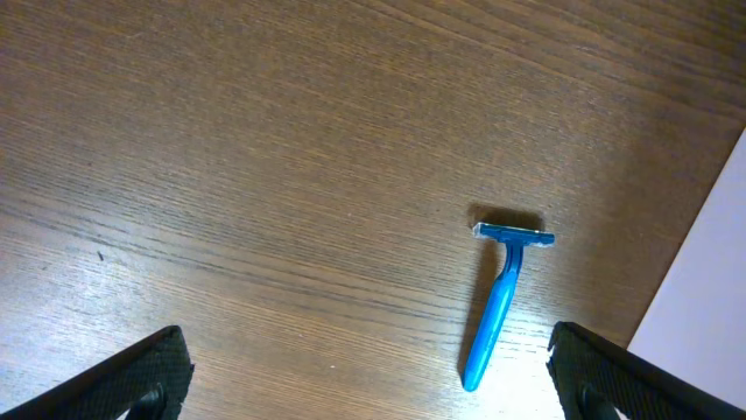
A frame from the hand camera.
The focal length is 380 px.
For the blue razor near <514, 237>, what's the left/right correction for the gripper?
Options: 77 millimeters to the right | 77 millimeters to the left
77 millimeters to the right
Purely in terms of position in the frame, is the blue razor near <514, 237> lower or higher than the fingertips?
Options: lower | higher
higher
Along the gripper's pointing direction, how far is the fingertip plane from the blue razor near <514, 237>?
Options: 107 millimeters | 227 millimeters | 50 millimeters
107 millimeters
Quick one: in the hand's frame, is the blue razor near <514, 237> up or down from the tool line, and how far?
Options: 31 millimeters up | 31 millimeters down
31 millimeters down
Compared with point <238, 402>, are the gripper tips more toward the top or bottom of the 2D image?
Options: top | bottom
top
